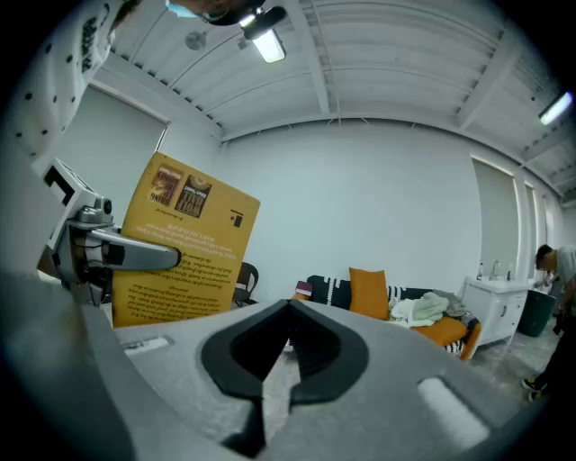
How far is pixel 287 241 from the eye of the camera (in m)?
1.659

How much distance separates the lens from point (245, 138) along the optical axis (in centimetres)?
212.9

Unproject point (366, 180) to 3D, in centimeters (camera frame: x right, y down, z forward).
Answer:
(87.7, -57.7, 137.2)

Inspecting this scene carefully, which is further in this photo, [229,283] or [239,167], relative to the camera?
[239,167]

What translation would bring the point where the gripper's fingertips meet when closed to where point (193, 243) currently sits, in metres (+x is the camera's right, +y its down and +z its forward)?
(-0.117, -0.038, 0.048)

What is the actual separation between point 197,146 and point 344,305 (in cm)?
308.4

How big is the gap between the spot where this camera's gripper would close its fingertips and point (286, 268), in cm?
157.9

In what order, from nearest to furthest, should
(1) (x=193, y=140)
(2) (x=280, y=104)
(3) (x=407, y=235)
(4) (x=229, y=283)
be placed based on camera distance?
(4) (x=229, y=283) → (3) (x=407, y=235) → (2) (x=280, y=104) → (1) (x=193, y=140)

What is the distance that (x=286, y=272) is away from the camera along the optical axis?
1.628 metres

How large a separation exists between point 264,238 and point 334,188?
1075mm

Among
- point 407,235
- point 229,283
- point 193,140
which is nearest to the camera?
point 229,283

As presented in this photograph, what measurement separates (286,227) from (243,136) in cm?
194.7

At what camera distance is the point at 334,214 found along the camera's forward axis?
4.861ft

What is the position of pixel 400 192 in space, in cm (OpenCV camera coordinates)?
(121.4, -43.1, 122.3)

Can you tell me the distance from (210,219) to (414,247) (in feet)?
5.649

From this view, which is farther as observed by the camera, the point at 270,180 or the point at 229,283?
the point at 270,180

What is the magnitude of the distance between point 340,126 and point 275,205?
4.654ft

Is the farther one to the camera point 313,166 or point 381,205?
point 313,166

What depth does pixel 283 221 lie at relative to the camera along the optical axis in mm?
1698

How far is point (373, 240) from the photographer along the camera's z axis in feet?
4.278

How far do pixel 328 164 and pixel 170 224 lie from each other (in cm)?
175.2

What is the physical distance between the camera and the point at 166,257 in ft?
0.414

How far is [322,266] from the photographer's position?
147.7 centimetres

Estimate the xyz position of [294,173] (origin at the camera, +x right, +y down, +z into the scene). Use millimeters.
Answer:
(73, -761, 1703)

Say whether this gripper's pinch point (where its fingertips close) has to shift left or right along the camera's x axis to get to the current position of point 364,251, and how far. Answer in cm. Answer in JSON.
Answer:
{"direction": "right", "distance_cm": 79.9}

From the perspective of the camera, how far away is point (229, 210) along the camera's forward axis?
0.608ft

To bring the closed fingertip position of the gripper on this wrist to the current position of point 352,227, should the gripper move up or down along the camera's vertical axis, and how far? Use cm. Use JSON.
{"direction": "up", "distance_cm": 9.8}
